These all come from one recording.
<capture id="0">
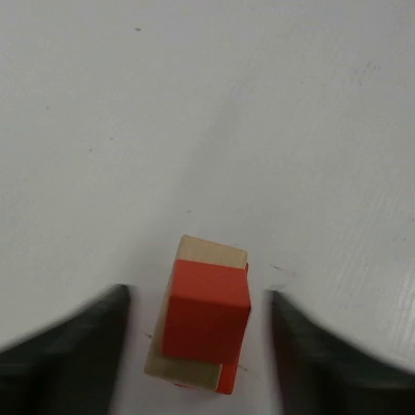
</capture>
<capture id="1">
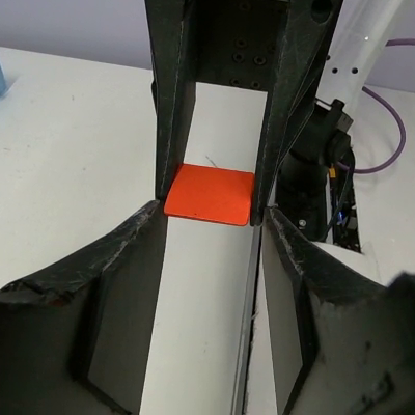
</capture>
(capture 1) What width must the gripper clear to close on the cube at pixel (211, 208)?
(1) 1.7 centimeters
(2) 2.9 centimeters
2
